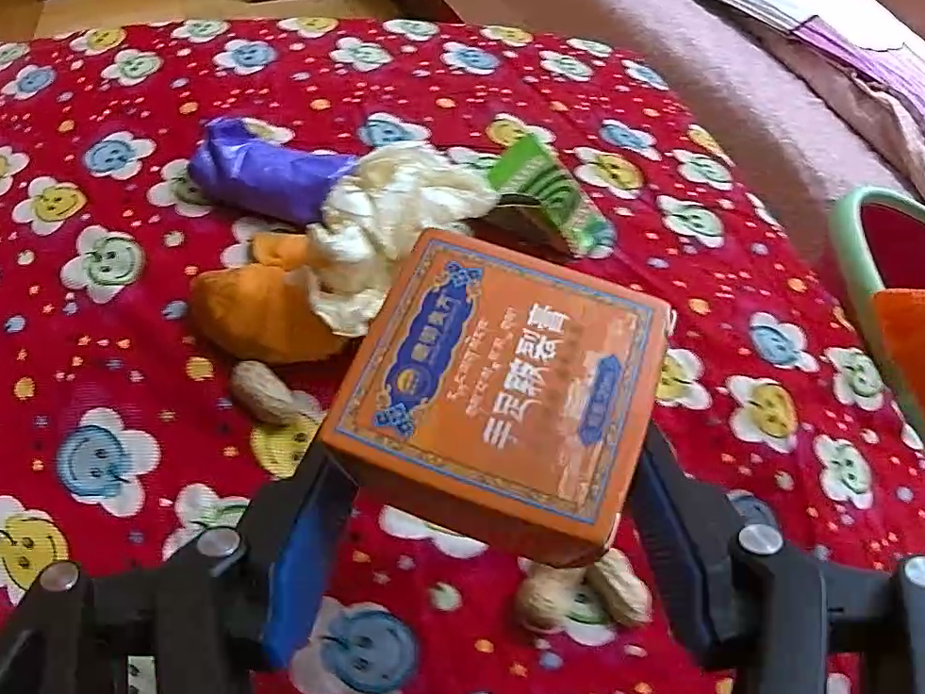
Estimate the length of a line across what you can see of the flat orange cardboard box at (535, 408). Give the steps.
True span ≈ 4.7 cm
Opposite edges: (359, 348), (642, 445)
Span in pixels = √((642 - 359)² + (445 - 348)²) = 299 px
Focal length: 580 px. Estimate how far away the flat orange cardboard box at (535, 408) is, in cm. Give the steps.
Distance from the camera = focal length · true span / span in pixels = 580 · 4.7 / 299 = 9.1 cm
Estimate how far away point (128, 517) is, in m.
0.14
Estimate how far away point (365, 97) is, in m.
0.31
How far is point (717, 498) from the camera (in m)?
0.09
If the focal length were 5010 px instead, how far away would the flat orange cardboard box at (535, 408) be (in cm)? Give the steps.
Distance from the camera = focal length · true span / span in pixels = 5010 · 4.7 / 299 = 78.8 cm
